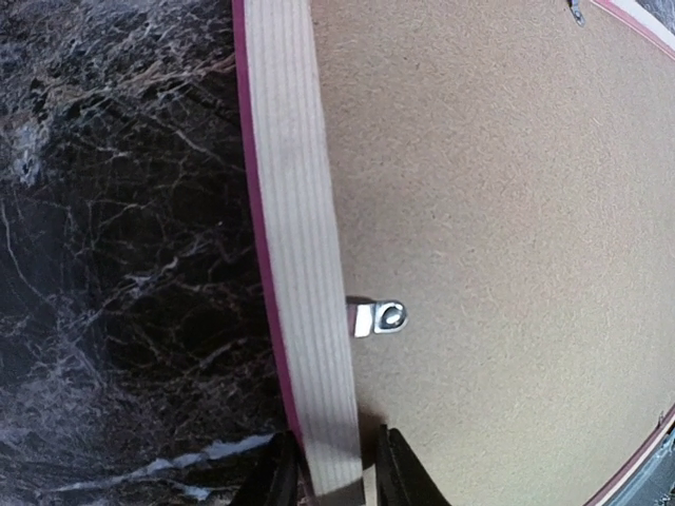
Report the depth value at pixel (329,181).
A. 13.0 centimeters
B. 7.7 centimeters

B. 7.7 centimeters

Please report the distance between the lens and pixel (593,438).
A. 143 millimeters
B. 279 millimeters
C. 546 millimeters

A. 143 millimeters

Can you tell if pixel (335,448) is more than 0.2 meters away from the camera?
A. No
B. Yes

A. No

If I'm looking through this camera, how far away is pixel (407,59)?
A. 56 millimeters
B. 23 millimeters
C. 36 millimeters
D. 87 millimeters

D. 87 millimeters

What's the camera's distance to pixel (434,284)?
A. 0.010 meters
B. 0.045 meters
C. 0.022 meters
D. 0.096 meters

D. 0.096 meters

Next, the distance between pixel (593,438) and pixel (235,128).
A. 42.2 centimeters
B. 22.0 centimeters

B. 22.0 centimeters

